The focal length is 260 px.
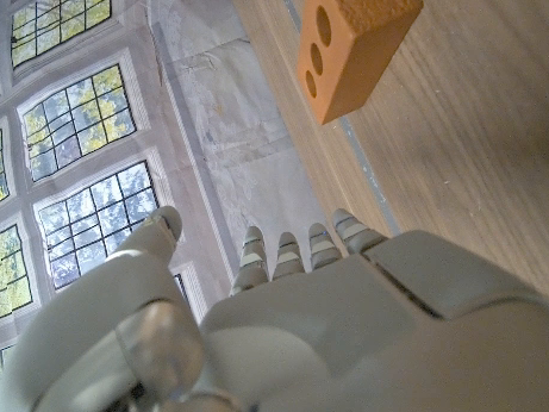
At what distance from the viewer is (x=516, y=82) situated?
119 millimetres

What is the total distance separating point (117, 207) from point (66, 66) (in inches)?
13.74

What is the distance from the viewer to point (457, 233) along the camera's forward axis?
0.615ft

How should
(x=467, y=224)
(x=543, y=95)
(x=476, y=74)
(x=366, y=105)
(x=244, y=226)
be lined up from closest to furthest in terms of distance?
(x=543, y=95) → (x=476, y=74) → (x=467, y=224) → (x=366, y=105) → (x=244, y=226)

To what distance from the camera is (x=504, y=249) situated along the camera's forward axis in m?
0.16

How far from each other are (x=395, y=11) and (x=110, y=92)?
60.7 cm

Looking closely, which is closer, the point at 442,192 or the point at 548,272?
the point at 548,272

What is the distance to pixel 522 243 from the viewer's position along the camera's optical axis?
0.476 feet

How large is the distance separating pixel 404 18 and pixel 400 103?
54mm

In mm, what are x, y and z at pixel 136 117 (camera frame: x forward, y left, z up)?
(541, 299, 176)

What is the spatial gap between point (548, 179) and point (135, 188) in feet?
1.84

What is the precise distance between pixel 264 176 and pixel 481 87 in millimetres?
417

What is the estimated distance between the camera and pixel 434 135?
173 millimetres

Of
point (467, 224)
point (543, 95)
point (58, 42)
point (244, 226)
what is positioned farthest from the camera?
point (58, 42)

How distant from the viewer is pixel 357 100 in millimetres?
220

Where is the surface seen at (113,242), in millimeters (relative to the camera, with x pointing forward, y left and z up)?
(504, 329, -68)

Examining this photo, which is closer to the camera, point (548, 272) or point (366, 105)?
point (548, 272)

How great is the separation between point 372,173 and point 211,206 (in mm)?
331

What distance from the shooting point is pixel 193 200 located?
516 millimetres

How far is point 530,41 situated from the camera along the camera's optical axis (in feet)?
0.36

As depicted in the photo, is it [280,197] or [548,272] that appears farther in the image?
[280,197]

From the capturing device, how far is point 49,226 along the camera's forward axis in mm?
518

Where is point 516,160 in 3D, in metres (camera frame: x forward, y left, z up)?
(0.131, -0.105, 0.018)
